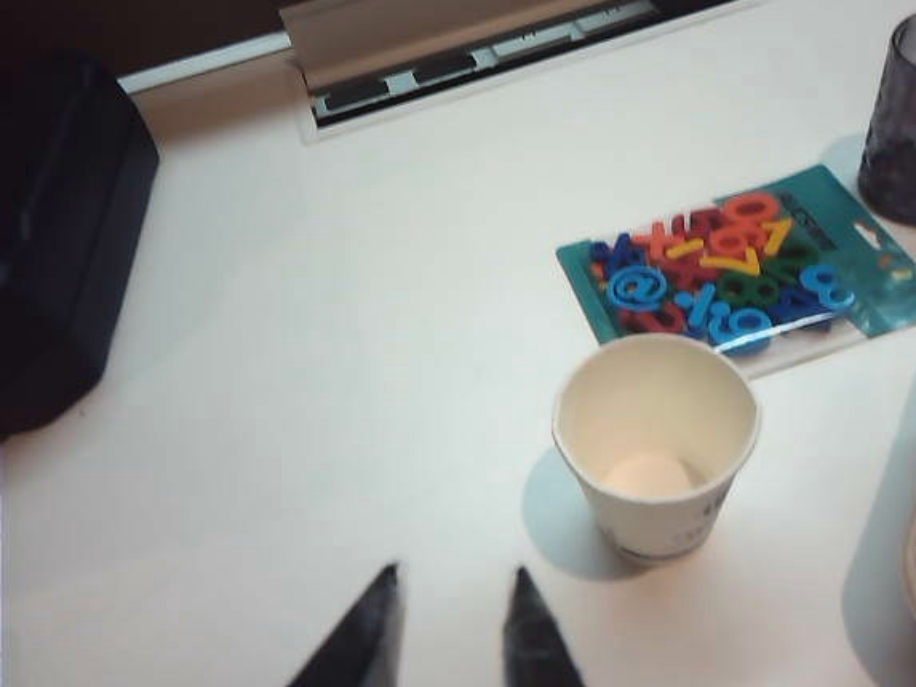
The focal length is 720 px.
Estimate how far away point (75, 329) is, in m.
0.404
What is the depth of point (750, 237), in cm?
42.0
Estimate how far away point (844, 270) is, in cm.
40.5
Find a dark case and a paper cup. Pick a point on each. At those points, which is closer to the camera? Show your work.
Dark case: pixel (80, 155), depth ≈ 45.2 cm
Paper cup: pixel (656, 416), depth ≈ 32.1 cm
Comparison: 32.1 < 45.2
Closer: paper cup
